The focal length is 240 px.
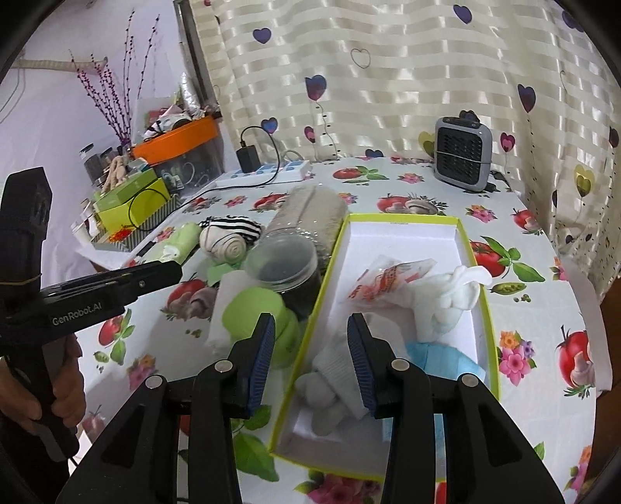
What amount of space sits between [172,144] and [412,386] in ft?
2.35

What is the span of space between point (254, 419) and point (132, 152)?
3.140ft

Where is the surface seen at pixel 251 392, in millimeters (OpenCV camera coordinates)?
(-20, 46, 72)

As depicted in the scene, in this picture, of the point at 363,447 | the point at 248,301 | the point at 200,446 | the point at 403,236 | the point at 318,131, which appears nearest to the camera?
the point at 200,446

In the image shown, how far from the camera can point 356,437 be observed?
0.14 metres

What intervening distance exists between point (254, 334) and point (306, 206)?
0.20m

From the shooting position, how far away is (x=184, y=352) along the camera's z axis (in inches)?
8.97

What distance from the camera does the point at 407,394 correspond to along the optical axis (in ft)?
0.20

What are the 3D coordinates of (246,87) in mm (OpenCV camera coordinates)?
(-167, -462, 500)

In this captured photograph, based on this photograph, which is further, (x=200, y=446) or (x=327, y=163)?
(x=327, y=163)

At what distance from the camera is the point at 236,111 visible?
57.1 cm

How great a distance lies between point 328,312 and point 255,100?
23.11 inches

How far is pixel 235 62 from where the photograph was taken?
17.71 inches

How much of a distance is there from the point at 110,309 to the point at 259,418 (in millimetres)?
143

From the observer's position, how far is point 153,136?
0.51 meters

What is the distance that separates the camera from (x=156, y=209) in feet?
1.76

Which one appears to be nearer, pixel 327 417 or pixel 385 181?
pixel 327 417

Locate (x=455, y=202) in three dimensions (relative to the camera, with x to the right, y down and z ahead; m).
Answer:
(0.253, -0.100, 0.347)

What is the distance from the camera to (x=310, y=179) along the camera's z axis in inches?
20.46

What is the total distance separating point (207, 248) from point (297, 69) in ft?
1.56

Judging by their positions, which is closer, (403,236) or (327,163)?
(403,236)

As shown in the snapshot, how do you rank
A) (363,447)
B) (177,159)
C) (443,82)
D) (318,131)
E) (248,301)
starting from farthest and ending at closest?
(177,159) → (318,131) → (443,82) → (248,301) → (363,447)

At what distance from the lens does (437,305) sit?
169 millimetres
